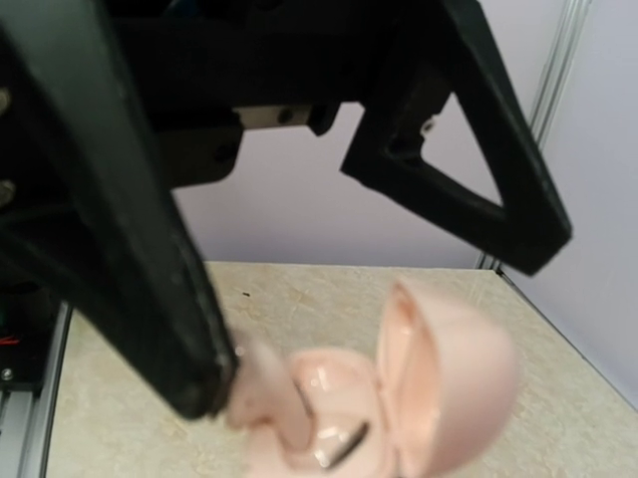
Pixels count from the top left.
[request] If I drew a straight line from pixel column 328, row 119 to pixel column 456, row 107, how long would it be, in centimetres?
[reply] 69.6
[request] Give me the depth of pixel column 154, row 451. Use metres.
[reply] 0.427
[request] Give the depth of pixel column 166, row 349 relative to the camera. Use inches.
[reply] 2.4
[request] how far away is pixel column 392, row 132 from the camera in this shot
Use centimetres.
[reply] 15.0
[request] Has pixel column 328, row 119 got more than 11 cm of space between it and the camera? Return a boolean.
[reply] True
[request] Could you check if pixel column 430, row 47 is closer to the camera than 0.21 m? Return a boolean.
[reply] True
